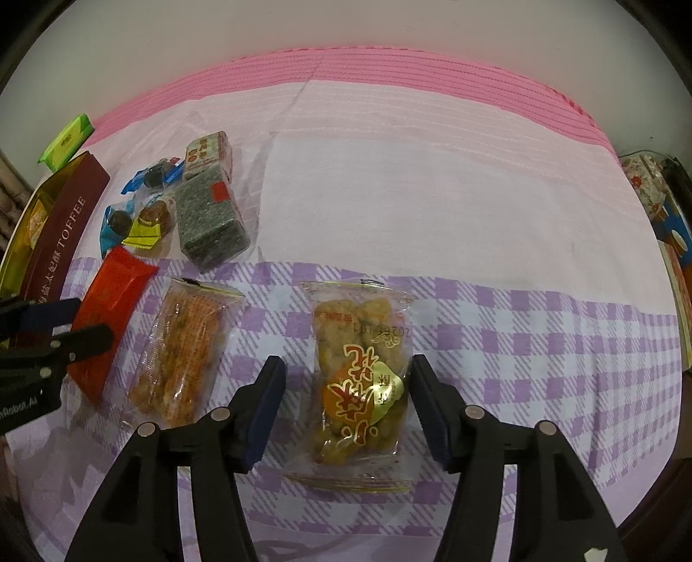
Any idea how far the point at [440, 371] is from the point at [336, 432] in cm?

5 cm

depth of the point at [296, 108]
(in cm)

19 cm

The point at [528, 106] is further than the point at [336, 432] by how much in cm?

12 cm

